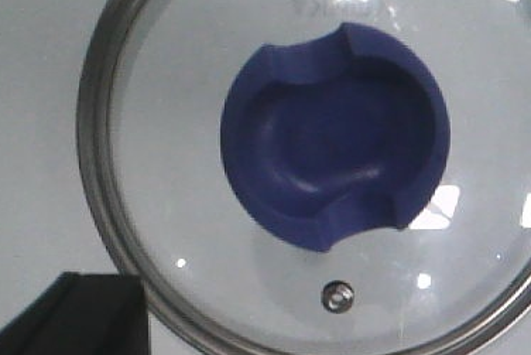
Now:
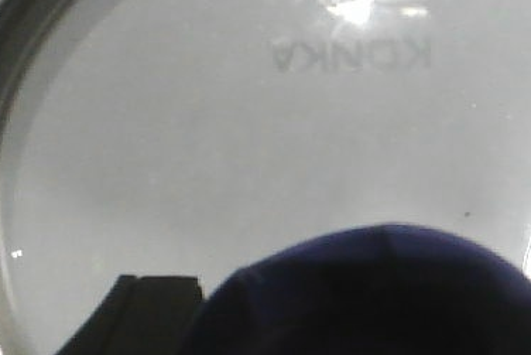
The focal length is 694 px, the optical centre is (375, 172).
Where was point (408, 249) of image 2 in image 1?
[349, 35]
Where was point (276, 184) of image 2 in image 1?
hidden
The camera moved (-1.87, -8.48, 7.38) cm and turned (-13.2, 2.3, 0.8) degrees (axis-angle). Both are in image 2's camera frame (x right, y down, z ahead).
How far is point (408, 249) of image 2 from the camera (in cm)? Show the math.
Match in image 1: (349, 35)
Lens distortion: small
Without the rotation = (349, 35) rotated by (13.2, -2.3, -0.8) degrees = (315, -142)
Shift in y = -142 - 249 = -391 px
Pixels from centre = -142 - 172 = -314 px
Depth = (focal length * move down - pixels from centre * move ahead) / shift = (694 * (-8.48) - (-314) * 7.38) / (-391) = (-5885.12 - (-2317.32)) / (-391) = -3567.8 / (-391) = 9.1 cm
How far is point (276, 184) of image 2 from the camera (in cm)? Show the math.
Match in image 1: hidden, so can't triangulate
Depth ≈ 14.7 cm
